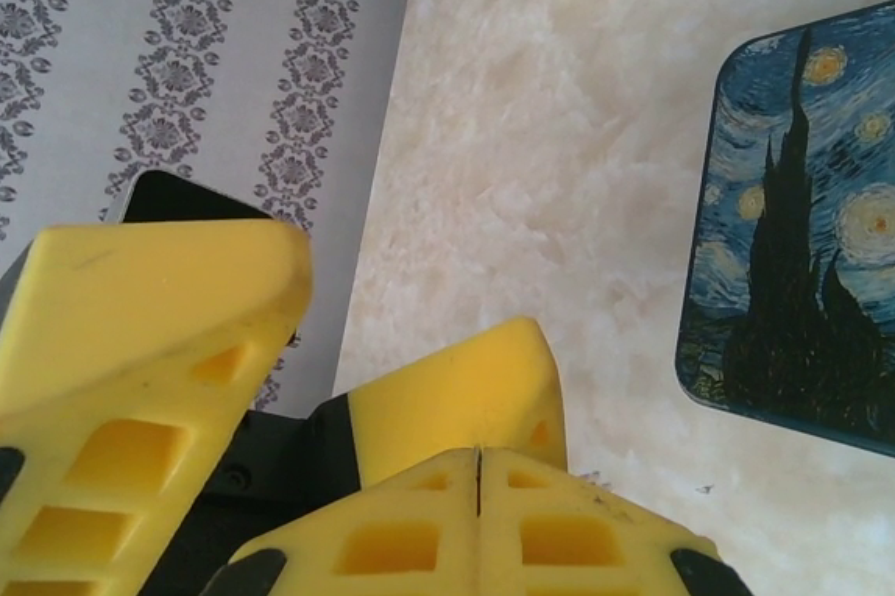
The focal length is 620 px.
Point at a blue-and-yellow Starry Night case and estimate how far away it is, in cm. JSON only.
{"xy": [828, 314], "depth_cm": 17.5}
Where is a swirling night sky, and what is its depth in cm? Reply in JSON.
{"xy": [891, 70], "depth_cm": 17.4}
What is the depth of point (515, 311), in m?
0.41
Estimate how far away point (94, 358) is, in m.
0.07
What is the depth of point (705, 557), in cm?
6.2
